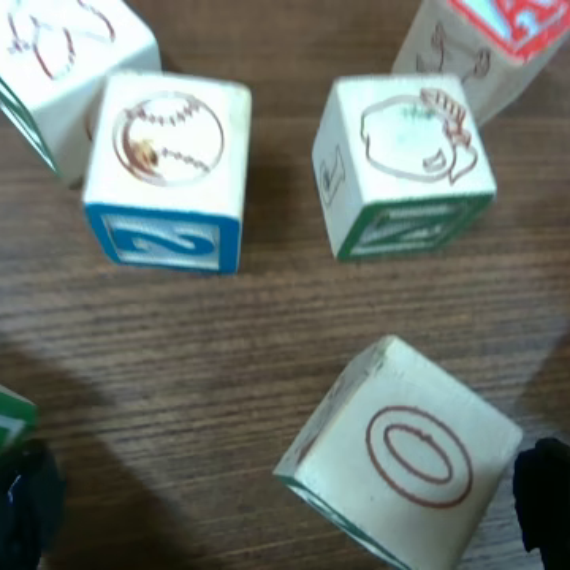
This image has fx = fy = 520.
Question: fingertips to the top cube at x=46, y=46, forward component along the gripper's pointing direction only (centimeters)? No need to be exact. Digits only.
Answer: 5

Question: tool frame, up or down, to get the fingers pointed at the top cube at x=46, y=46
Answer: up

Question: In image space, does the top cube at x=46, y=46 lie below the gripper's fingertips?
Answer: no

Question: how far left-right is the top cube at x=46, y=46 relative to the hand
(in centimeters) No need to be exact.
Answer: 5 left

